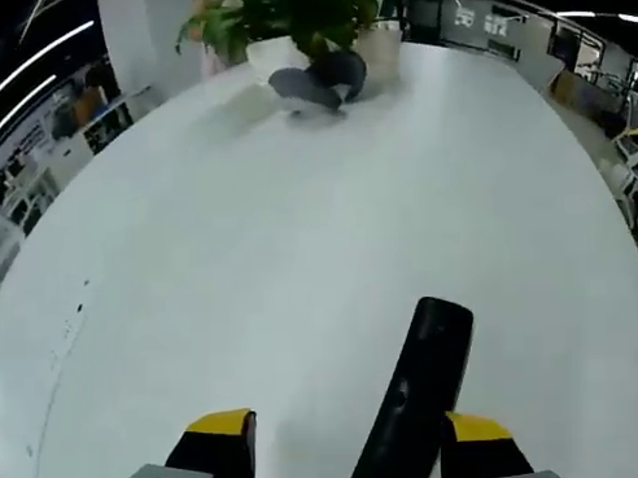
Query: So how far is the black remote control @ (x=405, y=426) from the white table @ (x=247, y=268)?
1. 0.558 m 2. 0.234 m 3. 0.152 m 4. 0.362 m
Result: 3
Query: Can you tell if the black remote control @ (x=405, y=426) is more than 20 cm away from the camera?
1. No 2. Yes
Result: 1
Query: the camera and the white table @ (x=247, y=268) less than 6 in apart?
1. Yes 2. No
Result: 2
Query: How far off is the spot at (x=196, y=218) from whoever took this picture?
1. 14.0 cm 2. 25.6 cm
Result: 2
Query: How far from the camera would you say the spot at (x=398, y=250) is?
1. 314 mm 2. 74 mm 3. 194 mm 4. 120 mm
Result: 3
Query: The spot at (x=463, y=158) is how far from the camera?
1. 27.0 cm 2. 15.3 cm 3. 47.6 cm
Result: 1
